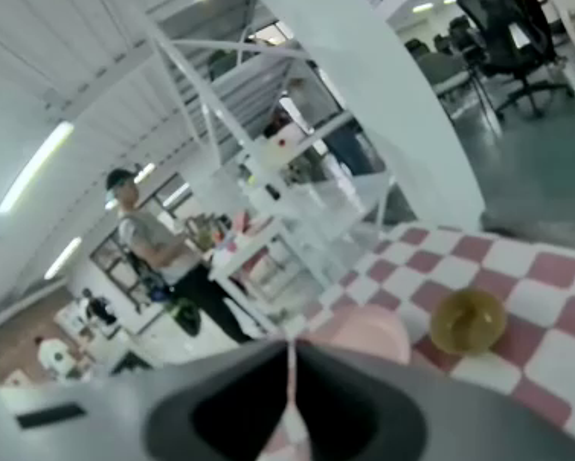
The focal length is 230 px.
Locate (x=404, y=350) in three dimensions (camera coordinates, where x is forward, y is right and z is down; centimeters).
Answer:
(31.5, 18.5, 19.1)

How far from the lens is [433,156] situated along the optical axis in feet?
2.544

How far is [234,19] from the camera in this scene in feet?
3.298

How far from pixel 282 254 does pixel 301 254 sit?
154.2 centimetres

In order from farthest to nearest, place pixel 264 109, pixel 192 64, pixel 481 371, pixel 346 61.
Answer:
1. pixel 264 109
2. pixel 192 64
3. pixel 346 61
4. pixel 481 371

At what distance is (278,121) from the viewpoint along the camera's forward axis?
2.450m

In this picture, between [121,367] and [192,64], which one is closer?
[121,367]

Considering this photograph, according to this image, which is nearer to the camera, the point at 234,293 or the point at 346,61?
the point at 346,61

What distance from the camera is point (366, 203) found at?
3.497 ft

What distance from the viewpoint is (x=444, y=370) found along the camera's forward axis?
0.881 ft

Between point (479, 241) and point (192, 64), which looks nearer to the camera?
point (479, 241)

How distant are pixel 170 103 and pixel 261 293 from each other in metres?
3.200

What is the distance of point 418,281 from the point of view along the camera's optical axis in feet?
1.457

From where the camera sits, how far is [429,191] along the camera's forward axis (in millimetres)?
831

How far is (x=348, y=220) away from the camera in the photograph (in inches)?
41.72

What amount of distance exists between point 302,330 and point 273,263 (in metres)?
2.156

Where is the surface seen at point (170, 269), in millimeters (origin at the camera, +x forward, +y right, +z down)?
(1415, -779, 258)

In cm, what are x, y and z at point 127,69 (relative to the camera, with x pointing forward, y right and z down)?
(168.7, -156.6, -155.7)

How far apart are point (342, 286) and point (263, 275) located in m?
2.405

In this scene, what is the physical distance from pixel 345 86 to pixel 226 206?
15.188 feet

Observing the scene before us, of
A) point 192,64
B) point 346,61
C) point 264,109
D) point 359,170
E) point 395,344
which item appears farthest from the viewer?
point 359,170

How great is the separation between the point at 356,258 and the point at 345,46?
4.148ft

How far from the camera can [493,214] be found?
0.876 metres
